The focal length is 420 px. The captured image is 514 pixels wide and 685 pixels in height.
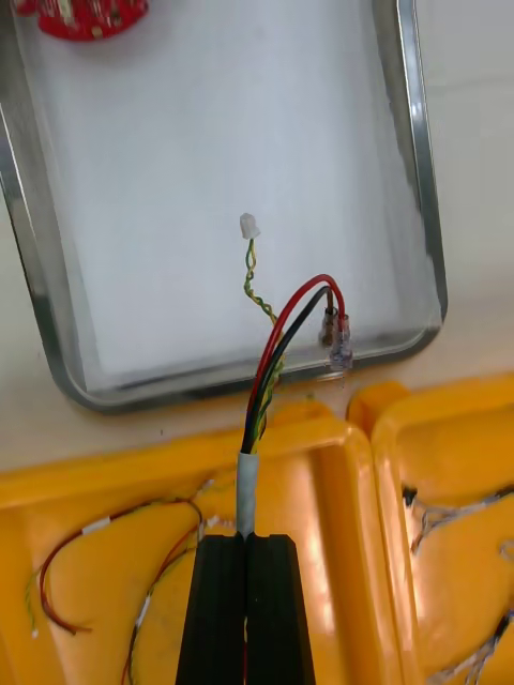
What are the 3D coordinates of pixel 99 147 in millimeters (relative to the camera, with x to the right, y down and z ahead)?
(-96, -125, 269)

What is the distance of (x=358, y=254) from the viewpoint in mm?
291

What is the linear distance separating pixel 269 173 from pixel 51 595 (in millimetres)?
347

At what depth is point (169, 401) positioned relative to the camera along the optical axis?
0.28 metres

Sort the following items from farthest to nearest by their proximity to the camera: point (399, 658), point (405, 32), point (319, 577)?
1. point (319, 577)
2. point (399, 658)
3. point (405, 32)

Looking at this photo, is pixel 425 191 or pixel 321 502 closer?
pixel 425 191

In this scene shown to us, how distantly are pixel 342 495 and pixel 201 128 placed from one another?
254mm

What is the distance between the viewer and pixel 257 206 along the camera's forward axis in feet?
0.92

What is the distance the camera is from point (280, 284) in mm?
289

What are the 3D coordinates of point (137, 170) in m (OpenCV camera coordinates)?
(-0.071, -0.111, 0.273)

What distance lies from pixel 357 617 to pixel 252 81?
374 millimetres

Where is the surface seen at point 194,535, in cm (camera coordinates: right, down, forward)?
(-4.0, 14.6, 31.7)

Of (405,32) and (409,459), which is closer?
(405,32)

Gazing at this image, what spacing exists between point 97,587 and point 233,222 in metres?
0.29

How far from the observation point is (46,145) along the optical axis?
26.7cm

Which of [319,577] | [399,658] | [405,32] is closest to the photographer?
[405,32]

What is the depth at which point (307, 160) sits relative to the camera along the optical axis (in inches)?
10.99

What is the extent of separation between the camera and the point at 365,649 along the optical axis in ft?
0.96

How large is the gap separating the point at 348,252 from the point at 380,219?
0.101 feet

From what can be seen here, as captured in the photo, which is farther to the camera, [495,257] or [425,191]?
[495,257]

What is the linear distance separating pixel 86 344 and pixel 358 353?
181mm

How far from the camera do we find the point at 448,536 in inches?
13.13

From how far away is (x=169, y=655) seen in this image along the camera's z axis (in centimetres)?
33.2
